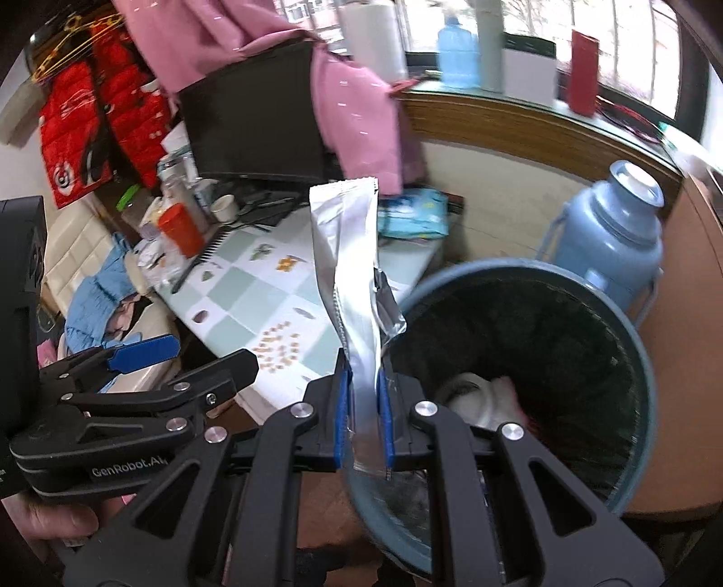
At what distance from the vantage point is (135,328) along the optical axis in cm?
89.2

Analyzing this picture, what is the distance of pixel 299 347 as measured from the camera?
41.9 centimetres

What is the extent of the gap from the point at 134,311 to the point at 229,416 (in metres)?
0.650

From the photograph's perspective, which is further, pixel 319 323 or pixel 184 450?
pixel 319 323

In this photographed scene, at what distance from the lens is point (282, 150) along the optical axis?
521 millimetres

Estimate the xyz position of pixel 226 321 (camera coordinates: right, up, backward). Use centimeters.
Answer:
(-26.1, -6.3, -48.4)

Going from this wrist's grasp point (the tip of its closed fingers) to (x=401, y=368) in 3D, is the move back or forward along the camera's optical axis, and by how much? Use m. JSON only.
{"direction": "forward", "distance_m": 0.125}

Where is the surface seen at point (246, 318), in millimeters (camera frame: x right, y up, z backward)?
(-216, -55, -480)

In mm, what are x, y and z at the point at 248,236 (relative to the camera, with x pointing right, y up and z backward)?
(-285, 131, -642)

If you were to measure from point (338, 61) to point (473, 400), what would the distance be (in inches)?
23.13

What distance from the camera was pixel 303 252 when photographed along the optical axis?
1.832 ft

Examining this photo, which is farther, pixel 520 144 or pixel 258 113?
pixel 258 113

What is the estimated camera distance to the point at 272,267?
55.1 cm

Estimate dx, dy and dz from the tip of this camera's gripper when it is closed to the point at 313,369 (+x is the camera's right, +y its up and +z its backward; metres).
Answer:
(-0.073, -0.081, -0.261)

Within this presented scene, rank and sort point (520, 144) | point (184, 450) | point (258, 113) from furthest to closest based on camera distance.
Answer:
point (258, 113) > point (520, 144) > point (184, 450)

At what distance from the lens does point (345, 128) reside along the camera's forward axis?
411 millimetres

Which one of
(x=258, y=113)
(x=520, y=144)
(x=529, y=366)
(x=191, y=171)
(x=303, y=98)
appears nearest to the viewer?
(x=529, y=366)

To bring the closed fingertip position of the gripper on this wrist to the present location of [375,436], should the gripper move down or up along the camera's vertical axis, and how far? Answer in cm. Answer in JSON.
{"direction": "down", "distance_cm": 2.4}

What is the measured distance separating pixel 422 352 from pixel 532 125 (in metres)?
0.379

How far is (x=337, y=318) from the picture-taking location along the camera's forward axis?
114 mm

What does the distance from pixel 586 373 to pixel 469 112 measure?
411 mm

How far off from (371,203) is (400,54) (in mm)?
494

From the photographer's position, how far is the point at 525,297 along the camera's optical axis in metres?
0.240

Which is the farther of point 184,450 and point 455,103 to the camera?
point 455,103

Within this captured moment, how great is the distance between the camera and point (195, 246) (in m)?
0.643

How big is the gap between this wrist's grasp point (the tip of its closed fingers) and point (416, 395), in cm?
4.5

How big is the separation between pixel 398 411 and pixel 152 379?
3.575 feet
